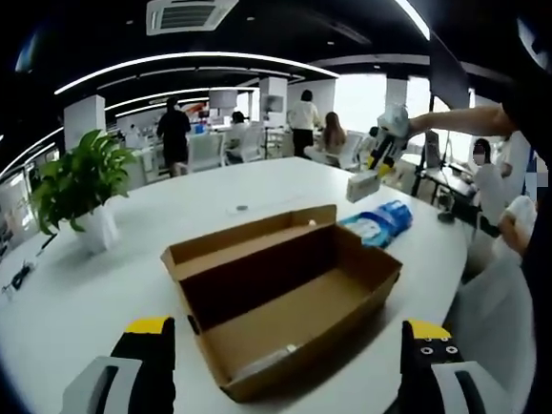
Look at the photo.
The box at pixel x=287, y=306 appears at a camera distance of 29.8 cm.
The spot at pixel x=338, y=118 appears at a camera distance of 249.0 cm.
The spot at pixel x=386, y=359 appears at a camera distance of 19.3 cm.
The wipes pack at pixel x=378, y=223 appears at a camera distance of 48.4 cm.
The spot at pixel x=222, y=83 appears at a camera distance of 587.2 cm.
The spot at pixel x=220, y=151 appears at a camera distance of 229.9 cm.
